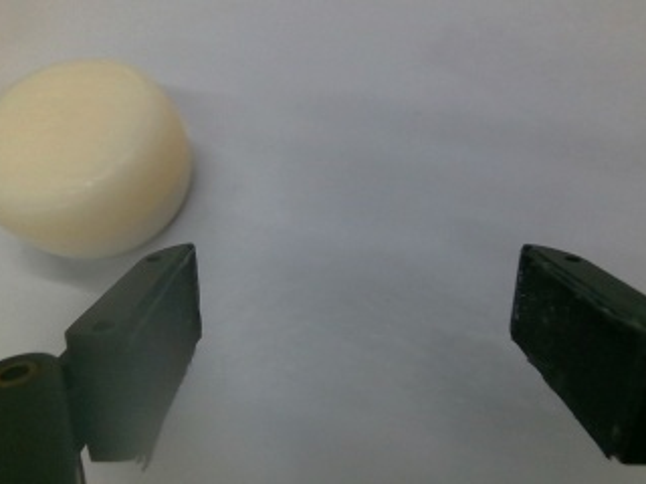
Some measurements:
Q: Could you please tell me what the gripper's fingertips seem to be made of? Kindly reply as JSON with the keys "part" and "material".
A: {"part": "gripper fingertips", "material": "possibly dark plastic or rubber"}
Q: Between the spot at (370, 321) and the puck seen at (79, 154), how far is it?
A: 104 millimeters.
Q: Along the camera's depth axis, how much farther is the spot at (219, 220) than the spot at (414, 394)?
A: 28 millimeters.
Q: Could you estimate how far the puck seen at (79, 154) is from the camera?
A: 132 millimeters.
Q: From this vantage point, how far off is the spot at (219, 216)?
A: 159 millimeters.
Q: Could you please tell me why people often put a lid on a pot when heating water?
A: A lid keeps heat and steam in, so the water warms up faster and uses less energy.
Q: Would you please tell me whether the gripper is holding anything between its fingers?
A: No, the space between the gripper's fingers is empty.
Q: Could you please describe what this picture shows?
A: The picture shows a cream-coloured, rounded object on a pale surface at the upper left, with two dark gripper fingers reaching in from the lower left and right.
